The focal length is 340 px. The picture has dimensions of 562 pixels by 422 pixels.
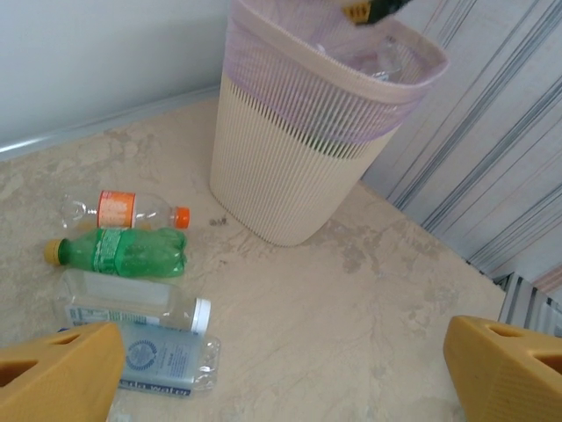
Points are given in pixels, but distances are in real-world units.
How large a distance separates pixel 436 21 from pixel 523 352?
2.131 feet

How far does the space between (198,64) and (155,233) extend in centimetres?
52.6

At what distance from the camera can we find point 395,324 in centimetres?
50.7

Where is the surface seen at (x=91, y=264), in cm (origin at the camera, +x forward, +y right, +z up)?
(39.1, -21.4, -6.4)

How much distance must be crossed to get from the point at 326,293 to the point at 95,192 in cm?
36.8

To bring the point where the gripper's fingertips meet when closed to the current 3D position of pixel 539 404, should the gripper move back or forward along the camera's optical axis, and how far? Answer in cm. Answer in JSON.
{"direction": "back", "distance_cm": 3.3}

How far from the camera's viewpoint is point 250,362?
1.345 feet

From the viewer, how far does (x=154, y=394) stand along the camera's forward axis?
0.358 metres

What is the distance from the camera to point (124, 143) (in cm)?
58.9

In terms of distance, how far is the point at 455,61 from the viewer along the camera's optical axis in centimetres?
58.1

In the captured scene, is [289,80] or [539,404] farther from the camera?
[289,80]

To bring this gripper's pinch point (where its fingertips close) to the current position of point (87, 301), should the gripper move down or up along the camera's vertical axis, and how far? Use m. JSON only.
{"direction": "down", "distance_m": 0.060}

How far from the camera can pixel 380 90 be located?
30.9 centimetres

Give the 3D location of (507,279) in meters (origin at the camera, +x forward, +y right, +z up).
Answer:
(0.663, 0.450, -0.138)

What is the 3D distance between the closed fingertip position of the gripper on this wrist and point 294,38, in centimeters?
29.0

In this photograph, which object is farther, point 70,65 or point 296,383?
point 70,65

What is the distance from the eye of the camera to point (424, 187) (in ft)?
2.337

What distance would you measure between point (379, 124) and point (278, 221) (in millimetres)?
198

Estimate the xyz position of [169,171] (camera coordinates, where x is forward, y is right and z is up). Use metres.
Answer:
(0.577, -0.181, 0.062)

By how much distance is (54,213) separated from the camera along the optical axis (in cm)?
46.3

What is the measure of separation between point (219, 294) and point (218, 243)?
84 mm

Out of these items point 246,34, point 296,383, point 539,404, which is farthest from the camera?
point 296,383

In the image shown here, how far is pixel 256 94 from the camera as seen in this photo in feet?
1.224

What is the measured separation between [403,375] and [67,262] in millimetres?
455

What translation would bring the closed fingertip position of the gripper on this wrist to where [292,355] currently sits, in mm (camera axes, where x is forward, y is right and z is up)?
(337, 19, -151)

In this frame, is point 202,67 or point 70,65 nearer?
point 70,65

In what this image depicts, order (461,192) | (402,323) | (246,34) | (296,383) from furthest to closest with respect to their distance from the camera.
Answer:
(461,192)
(402,323)
(296,383)
(246,34)
